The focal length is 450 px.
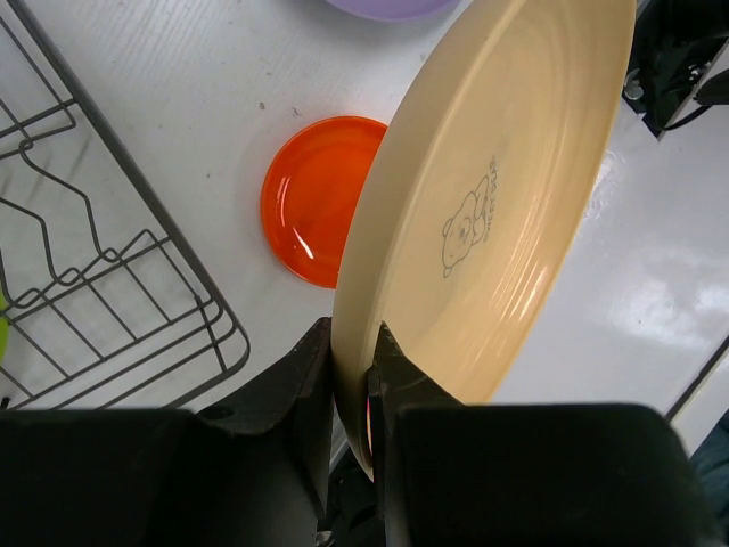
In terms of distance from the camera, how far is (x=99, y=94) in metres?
0.317

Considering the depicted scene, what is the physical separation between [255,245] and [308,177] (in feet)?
0.246

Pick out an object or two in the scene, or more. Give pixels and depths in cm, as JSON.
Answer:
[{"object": "tan plate", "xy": [490, 205], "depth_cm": 19.1}]

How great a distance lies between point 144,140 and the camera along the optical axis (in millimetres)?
336

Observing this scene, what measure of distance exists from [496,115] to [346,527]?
401mm

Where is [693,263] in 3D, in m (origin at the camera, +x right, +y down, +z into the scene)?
(0.428, -0.021, 0.580)

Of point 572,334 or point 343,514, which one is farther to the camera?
point 572,334

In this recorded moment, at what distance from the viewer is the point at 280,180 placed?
0.369m

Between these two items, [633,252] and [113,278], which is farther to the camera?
[633,252]

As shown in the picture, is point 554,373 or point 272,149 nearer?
point 272,149

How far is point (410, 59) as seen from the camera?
0.379 metres

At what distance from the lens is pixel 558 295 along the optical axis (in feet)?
1.701

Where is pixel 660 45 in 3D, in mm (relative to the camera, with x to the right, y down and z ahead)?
(291, -234, 439)

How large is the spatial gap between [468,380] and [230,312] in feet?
0.826

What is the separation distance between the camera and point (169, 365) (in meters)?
0.400

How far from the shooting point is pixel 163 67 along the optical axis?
0.324 m

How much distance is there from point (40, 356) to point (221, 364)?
0.144 metres

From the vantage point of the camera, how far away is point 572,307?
0.534 meters
